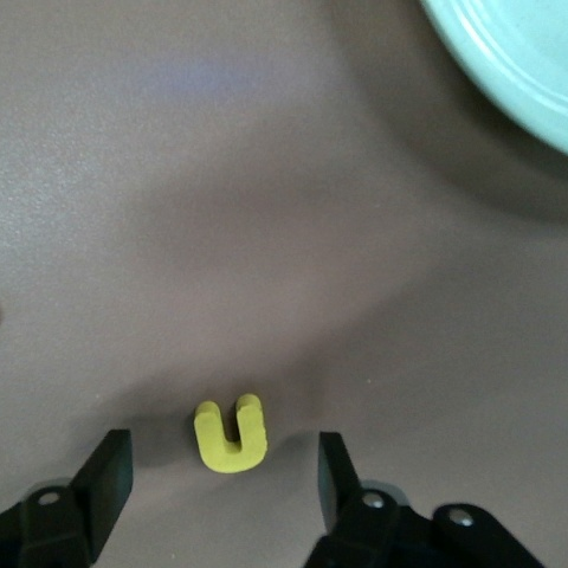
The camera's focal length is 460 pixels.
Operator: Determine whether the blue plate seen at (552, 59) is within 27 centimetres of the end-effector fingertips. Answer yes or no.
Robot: yes
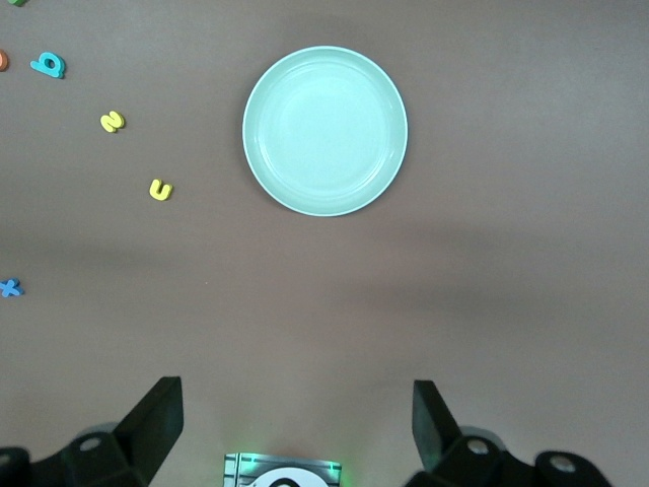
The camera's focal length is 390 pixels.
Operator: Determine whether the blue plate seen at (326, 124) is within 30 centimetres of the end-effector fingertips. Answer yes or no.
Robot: no
